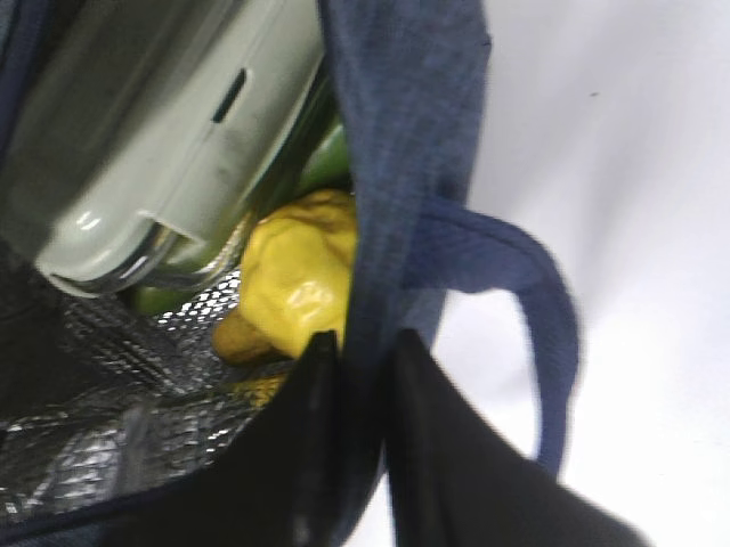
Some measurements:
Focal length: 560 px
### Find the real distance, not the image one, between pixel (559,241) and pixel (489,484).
~21.5 cm.

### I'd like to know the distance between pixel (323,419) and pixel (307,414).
~0.3 cm.

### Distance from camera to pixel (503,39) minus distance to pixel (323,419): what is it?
~17.8 cm.

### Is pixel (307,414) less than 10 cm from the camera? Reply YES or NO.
YES.

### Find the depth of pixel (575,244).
~26.4 cm.

